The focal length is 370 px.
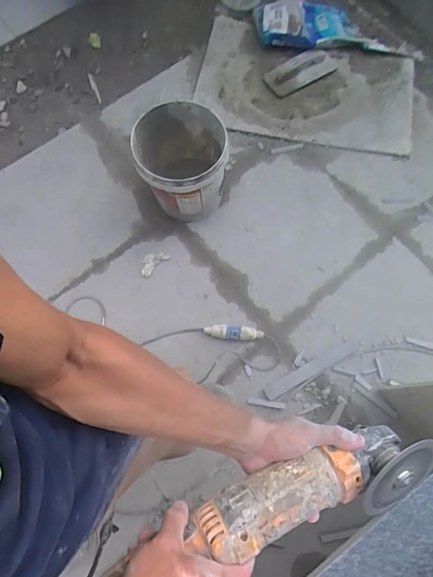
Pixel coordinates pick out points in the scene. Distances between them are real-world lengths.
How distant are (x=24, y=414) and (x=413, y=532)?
0.428 metres

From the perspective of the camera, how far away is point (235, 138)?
4.277ft

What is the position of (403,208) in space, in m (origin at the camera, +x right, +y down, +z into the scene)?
(0.650, -0.277, 1.280)

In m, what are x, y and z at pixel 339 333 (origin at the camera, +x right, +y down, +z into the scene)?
(0.401, 0.147, 1.201)

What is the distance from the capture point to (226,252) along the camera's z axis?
1.268 m

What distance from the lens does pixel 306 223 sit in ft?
4.184

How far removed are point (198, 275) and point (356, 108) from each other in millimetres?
837

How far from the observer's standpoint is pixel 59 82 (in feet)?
4.865

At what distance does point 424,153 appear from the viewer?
4.276ft

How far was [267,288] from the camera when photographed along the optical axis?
1.245 m

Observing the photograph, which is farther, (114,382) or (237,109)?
(237,109)

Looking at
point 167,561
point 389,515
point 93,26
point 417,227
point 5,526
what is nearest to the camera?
point 5,526

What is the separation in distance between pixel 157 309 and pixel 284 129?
0.777 m

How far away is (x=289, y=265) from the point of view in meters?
1.248

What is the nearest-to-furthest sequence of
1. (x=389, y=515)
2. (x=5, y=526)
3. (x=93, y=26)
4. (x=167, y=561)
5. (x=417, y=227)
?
1. (x=5, y=526)
2. (x=167, y=561)
3. (x=389, y=515)
4. (x=417, y=227)
5. (x=93, y=26)

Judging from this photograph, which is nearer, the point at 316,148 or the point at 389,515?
the point at 389,515

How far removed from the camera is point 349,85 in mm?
1343

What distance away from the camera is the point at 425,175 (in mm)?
1286

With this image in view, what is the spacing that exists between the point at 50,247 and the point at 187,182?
2.324 ft

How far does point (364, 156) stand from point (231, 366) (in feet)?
2.862

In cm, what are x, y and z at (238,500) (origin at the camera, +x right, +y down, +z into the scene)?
(2.3, 21.6, 37.6)

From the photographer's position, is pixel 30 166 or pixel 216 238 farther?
pixel 30 166

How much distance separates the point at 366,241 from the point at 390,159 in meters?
0.314
